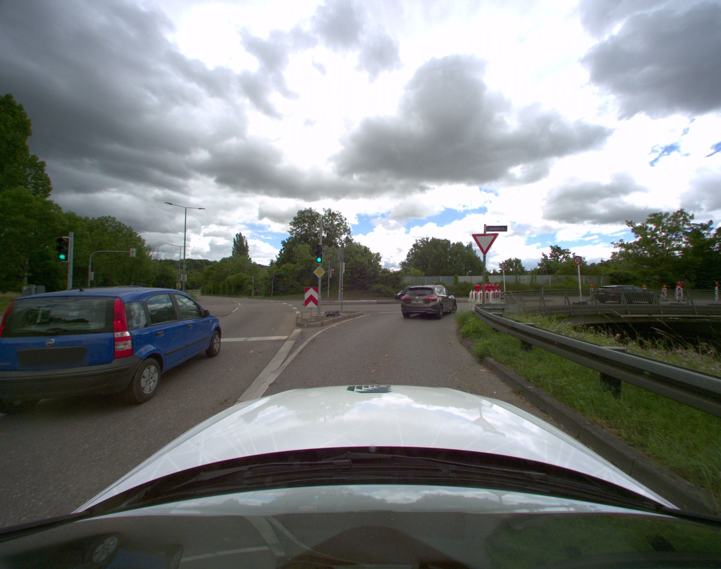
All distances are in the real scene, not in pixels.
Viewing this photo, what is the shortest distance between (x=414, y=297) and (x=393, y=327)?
256 centimetres

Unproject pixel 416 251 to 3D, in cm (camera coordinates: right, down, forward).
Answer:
(1143, -683, 6013)

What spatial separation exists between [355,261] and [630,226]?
37065 mm

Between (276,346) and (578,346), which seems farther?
(276,346)

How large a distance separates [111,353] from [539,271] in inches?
1916

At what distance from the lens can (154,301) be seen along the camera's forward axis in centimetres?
397

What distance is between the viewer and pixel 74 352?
10.1ft

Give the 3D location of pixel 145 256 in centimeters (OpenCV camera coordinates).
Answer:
(-3984, -473, 4896)

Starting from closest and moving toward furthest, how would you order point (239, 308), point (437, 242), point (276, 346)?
point (276, 346)
point (239, 308)
point (437, 242)

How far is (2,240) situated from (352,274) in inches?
1120

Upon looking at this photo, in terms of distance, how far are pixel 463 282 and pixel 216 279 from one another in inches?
2687

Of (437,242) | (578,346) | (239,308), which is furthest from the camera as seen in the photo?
(437,242)

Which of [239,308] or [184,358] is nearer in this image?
[184,358]

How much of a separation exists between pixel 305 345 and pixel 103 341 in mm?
4117

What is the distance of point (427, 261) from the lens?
2289 inches

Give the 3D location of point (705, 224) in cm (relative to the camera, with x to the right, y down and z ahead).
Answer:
(4021, -678, 3195)

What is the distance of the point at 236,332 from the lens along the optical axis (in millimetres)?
8943

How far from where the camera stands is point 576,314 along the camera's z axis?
15.8m

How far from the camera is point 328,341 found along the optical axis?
7428 millimetres

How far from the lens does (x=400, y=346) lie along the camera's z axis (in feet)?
21.8

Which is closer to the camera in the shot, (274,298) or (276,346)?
(276,346)

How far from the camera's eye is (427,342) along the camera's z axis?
7107 millimetres

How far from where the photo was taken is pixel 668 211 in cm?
3447
